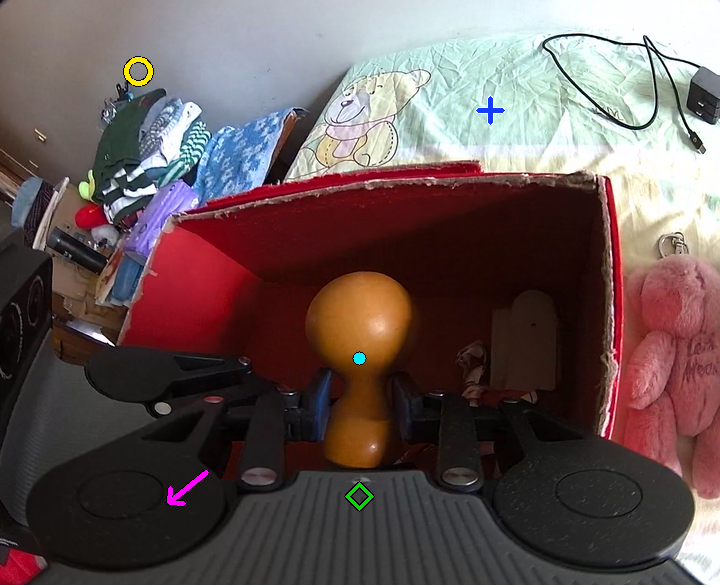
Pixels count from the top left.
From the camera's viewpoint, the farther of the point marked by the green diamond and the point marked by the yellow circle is the point marked by the yellow circle.
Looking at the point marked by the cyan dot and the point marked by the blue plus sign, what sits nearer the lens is the point marked by the cyan dot.
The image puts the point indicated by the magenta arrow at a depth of 4.4cm.
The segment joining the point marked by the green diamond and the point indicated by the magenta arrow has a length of 3.4cm.
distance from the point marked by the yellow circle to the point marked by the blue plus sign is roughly 76.7cm
